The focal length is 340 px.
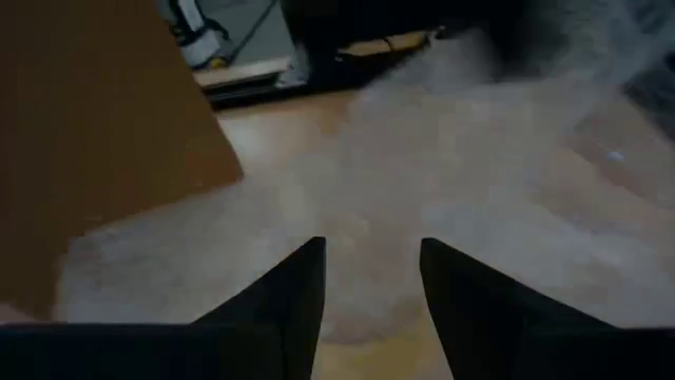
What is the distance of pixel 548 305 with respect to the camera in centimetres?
6.4

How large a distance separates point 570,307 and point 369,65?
1.692 ft

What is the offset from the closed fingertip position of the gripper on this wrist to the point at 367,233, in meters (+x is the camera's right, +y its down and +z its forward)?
(0.015, 0.019, 0.210)

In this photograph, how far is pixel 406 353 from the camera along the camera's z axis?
233 millimetres

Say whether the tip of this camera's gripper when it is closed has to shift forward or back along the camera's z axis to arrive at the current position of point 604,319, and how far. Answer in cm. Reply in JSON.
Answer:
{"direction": "forward", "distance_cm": 10.8}

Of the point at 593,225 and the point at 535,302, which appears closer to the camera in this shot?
the point at 535,302

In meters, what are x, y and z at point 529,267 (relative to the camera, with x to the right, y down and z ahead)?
(0.138, 0.054, 0.247)

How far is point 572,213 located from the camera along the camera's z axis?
0.28 m

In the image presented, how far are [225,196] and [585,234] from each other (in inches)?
13.94

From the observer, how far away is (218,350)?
3.5cm

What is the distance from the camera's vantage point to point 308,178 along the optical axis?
396 mm

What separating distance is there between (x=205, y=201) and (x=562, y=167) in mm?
376

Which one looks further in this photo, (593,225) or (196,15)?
(196,15)

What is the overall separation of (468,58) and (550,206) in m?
0.24

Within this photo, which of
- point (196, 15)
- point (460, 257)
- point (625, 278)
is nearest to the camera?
point (460, 257)

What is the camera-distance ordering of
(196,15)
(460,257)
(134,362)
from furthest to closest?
(196,15), (460,257), (134,362)

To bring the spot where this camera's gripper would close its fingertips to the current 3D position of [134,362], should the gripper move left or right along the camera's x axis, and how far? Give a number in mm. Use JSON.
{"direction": "left", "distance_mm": 31}

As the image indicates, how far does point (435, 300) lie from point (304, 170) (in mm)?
330

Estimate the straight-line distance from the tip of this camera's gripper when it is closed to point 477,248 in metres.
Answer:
0.19

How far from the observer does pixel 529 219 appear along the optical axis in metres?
0.28

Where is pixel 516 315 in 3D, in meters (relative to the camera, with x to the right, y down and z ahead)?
(0.031, 0.022, 0.060)

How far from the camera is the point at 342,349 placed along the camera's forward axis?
245 millimetres

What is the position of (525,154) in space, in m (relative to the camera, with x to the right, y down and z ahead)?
(0.187, -0.039, 0.343)

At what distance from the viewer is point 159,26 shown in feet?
1.00

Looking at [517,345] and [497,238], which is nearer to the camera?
[517,345]

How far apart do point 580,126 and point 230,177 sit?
1.287ft

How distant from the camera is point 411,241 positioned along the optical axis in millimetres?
302
